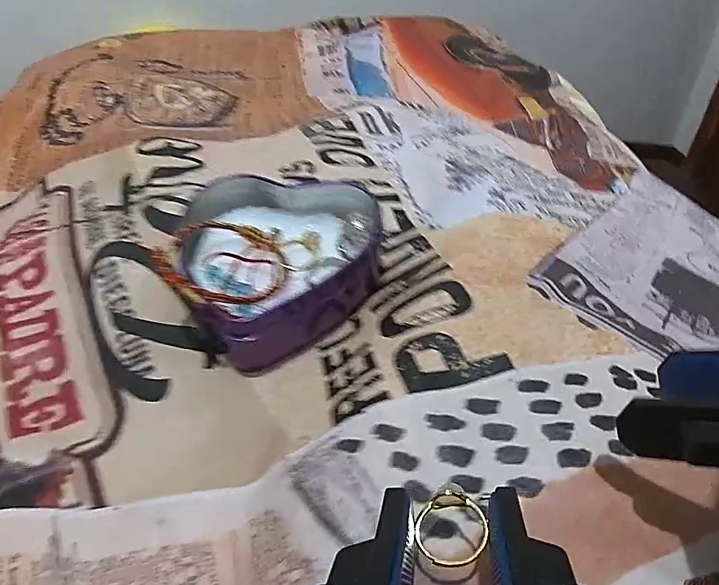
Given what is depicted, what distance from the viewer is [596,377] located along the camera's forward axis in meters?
0.18

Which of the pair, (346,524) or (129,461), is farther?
(129,461)

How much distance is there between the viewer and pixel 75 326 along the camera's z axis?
0.23m

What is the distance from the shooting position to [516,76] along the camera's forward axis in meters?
0.63

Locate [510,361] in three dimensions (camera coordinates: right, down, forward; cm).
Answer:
(5.7, 2.6, 18.2)

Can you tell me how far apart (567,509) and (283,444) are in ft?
0.35

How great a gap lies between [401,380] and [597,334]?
92mm

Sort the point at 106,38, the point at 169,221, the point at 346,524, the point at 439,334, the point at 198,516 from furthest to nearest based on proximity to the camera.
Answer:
the point at 106,38 > the point at 169,221 > the point at 439,334 > the point at 198,516 > the point at 346,524

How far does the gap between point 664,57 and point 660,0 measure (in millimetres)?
270

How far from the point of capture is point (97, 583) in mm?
133

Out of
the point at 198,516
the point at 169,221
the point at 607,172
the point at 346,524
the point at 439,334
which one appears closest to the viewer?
the point at 346,524

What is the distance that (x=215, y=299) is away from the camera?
201 mm

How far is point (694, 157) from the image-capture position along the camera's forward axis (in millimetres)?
1801

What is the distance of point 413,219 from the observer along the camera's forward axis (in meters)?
0.30

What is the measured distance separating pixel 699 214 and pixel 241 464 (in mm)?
394

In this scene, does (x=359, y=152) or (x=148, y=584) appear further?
(x=359, y=152)

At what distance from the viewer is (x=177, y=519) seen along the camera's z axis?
0.521ft

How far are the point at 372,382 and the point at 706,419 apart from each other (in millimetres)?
115

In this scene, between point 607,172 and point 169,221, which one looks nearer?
point 169,221

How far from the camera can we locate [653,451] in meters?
0.12

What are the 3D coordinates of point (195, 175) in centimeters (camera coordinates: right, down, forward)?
(-12.1, -8.8, 34.7)

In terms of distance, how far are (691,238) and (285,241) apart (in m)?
0.29

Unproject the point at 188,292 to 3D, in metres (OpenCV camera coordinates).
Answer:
(-0.071, -0.002, 0.199)
